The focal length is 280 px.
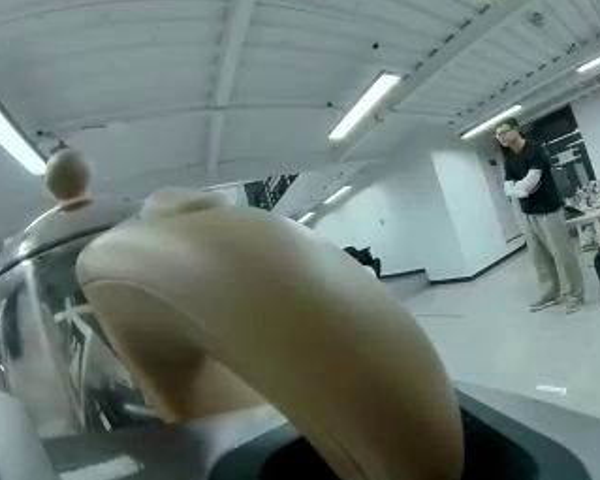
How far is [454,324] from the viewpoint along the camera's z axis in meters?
2.625

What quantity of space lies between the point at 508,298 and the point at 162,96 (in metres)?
4.037

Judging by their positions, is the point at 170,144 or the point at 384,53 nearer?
the point at 384,53

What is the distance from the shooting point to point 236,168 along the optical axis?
424.0 cm

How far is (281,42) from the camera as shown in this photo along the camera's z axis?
2147 mm

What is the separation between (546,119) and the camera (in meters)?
3.451

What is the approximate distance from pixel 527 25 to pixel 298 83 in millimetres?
2510

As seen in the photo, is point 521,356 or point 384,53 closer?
point 521,356

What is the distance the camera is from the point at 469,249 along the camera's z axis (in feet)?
13.500

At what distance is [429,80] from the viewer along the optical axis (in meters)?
2.601

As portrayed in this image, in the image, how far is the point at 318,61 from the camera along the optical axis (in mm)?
2464

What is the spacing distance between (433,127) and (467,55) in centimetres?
191.3

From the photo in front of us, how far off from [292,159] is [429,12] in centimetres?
291.2

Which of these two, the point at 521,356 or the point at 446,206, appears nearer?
the point at 521,356

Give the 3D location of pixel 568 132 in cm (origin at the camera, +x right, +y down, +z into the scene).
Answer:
(424.5, -191.1, 312.6)

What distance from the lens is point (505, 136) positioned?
1798 millimetres

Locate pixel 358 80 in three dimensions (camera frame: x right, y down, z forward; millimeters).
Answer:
(529, -1739, 2855)
